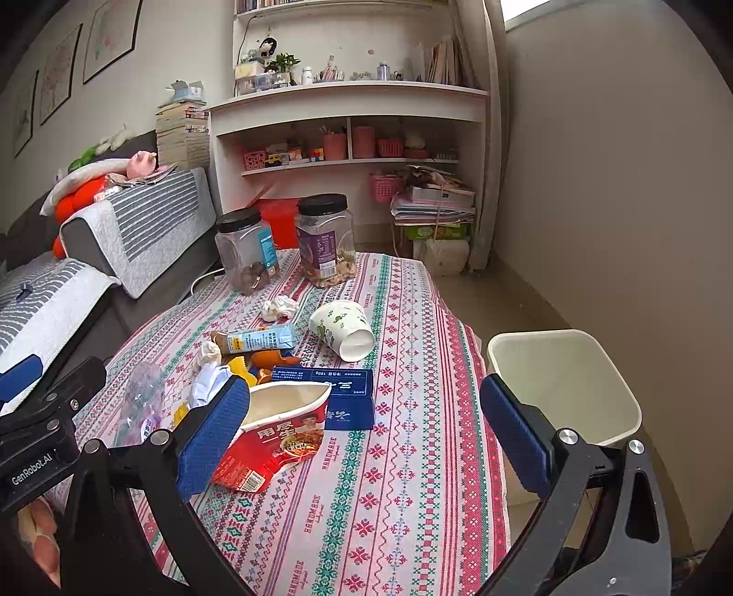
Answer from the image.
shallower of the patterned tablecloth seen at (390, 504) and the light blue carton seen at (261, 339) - the patterned tablecloth
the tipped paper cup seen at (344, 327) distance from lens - 364 mm
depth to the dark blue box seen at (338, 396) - 264 mm
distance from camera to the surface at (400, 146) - 1101 mm
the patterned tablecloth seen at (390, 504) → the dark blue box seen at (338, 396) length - 120 mm
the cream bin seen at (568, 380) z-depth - 415 mm
